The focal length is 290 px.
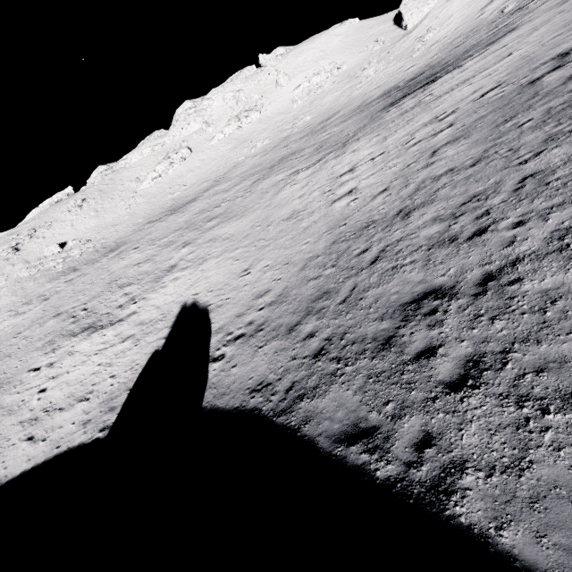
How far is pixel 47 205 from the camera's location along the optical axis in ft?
201

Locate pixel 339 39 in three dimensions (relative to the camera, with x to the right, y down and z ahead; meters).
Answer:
(11.08, -51.31, 59.59)

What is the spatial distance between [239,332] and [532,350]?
10.4 meters

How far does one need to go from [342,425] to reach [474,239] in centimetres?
630

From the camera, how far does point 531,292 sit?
6.03 meters

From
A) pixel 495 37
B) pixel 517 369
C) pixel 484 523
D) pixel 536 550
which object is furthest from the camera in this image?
pixel 495 37

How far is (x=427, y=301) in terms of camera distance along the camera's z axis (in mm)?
7676

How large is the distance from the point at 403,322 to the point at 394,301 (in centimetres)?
94

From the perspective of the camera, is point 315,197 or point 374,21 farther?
point 374,21

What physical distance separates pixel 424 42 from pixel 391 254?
163ft

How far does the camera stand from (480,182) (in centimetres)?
986

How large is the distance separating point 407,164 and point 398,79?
31.3 meters

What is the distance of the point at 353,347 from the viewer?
8.21 m

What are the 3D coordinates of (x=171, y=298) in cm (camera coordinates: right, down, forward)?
(-818, 92, 2038)

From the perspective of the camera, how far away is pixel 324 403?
738cm

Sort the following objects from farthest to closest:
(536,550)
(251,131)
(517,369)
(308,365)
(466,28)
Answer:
(251,131) → (466,28) → (308,365) → (517,369) → (536,550)

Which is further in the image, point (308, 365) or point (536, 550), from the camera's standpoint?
point (308, 365)

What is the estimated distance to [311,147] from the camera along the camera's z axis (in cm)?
2975

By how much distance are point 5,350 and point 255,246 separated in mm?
24472

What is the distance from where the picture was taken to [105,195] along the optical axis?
54250mm

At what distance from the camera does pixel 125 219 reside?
46500 millimetres

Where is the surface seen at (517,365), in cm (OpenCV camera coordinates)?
(422, 144, 522)

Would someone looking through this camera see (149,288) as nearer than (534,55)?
No
